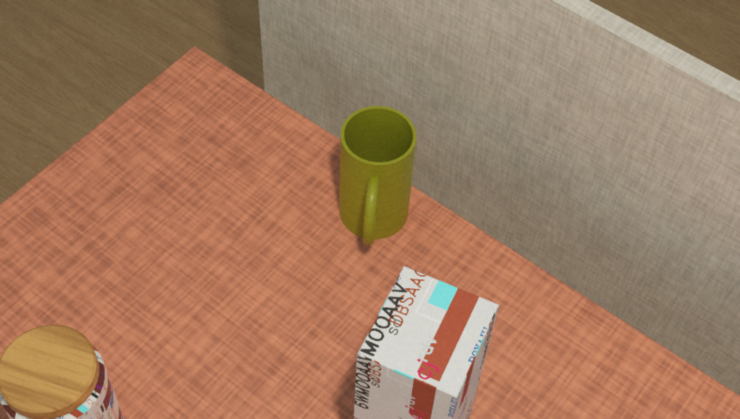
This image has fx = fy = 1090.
[request] What is the depth value of the mug located at (376, 180)? [millimeters]
[reply] 929 mm.
[request] Estimate the camera's range to the jar located at (56, 377). [millimeters]
[reply] 780 mm.
[request] What's the distance from my viewpoint to the surface at (384, 201)? [millimeters]
[reply] 963 mm.
[request] From the viewpoint of this shot, is the surface at (636, 147) under 2000 mm away? True or false?
[reply] True.
[request] From the camera, how far is the surface at (294, 341)? [millimeters]
[reply] 948 mm.
[request] What is the distance between the camera and the surface at (385, 149)? [millimeters]
[reply] 1000 mm.
[request] How far is the surface at (346, 239) from where the picture was taken? [millimeters]
[reply] 1010 mm.
[request] Checking: how far is the surface at (358, 190) from my camera right now? [millimeters]
[reply] 956 mm.
